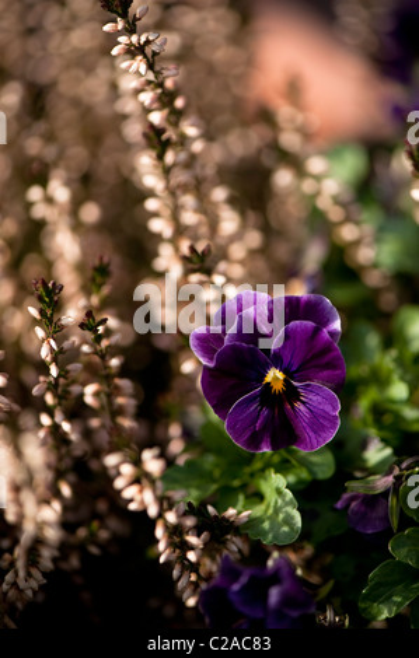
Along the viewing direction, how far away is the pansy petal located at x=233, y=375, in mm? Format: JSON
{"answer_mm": 300}
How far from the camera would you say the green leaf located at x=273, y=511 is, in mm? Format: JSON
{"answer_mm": 304}
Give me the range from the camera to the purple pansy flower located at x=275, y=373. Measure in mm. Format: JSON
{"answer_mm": 305}
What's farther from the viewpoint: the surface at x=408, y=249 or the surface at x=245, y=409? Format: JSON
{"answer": "surface at x=408, y=249"}
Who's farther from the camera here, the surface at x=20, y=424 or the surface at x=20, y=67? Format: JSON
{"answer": "surface at x=20, y=67"}
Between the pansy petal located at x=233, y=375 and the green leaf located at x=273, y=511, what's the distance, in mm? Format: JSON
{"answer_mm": 40}
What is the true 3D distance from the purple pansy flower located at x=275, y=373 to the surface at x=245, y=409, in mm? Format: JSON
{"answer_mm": 14}
